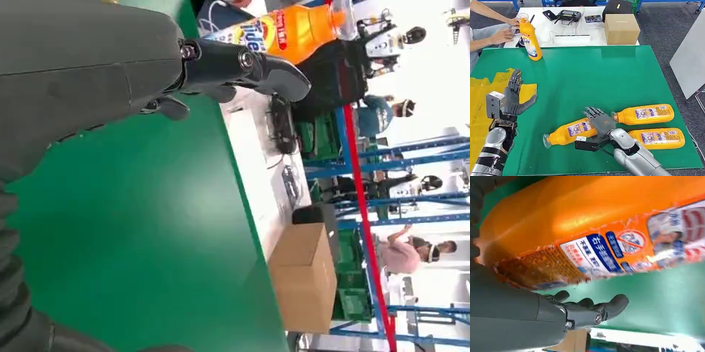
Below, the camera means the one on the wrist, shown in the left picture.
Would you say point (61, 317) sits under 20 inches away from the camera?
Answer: yes
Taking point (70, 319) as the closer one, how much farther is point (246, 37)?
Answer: 9.2 inches
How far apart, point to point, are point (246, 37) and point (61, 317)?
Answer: 19.3 inches
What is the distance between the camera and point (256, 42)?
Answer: 21.4 inches
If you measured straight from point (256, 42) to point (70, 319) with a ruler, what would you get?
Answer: 19.1 inches
